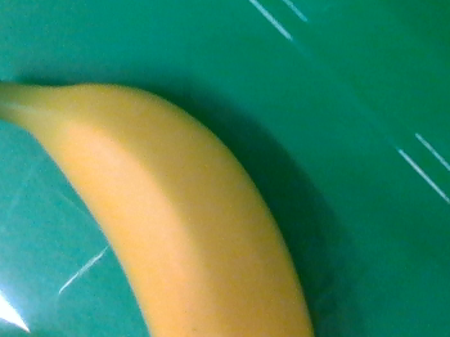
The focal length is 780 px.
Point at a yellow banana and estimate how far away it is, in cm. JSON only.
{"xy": [181, 214], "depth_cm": 18.0}
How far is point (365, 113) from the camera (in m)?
0.213
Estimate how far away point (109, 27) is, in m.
0.214
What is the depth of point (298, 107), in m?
0.213
